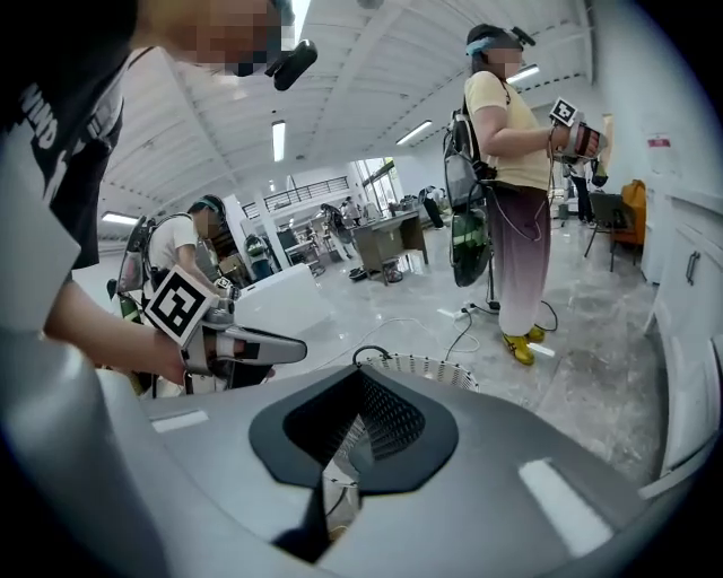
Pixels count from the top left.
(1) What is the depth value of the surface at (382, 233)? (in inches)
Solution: 78.7 inches
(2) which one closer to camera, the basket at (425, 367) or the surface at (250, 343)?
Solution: The surface at (250, 343)
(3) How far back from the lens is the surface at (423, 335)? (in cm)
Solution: 108.2 centimetres
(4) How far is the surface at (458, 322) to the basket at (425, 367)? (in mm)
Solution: 774 millimetres
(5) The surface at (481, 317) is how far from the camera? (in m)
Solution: 1.015 metres
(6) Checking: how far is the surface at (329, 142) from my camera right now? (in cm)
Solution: 314.3 centimetres
